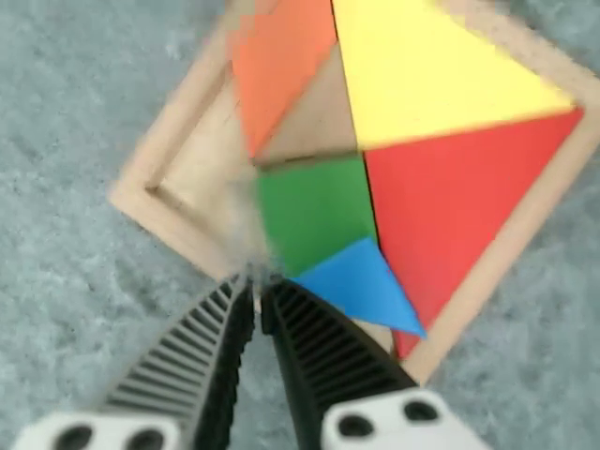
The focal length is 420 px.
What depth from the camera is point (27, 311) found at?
0.159 m

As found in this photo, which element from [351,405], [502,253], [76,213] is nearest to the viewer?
[351,405]

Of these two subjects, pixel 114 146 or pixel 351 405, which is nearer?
pixel 351 405

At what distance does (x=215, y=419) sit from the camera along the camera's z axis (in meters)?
0.083

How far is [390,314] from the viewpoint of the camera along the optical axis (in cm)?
13.7

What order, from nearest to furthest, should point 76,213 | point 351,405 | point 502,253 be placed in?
point 351,405
point 502,253
point 76,213

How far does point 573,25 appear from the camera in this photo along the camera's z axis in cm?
14.3

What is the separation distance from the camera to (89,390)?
0.515 ft

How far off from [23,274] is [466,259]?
15.9 centimetres

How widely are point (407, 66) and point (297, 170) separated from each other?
49mm

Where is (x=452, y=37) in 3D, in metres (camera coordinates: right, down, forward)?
(0.050, -0.061, 0.138)

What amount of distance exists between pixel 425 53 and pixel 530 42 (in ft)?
0.111

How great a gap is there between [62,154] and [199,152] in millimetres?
53

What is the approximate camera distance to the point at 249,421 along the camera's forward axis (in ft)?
0.501

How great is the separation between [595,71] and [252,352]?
6.02 inches

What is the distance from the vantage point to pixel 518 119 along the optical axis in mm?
136

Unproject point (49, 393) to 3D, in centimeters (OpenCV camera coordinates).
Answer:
(-9.3, 6.2, 15.8)

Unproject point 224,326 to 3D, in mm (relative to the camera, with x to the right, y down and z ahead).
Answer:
(-18, 24, 100)

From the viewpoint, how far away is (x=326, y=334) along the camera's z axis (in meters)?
0.100

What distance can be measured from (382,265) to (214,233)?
59 mm

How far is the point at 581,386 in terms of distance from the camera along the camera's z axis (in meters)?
0.144

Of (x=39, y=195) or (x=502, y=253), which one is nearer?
(x=502, y=253)
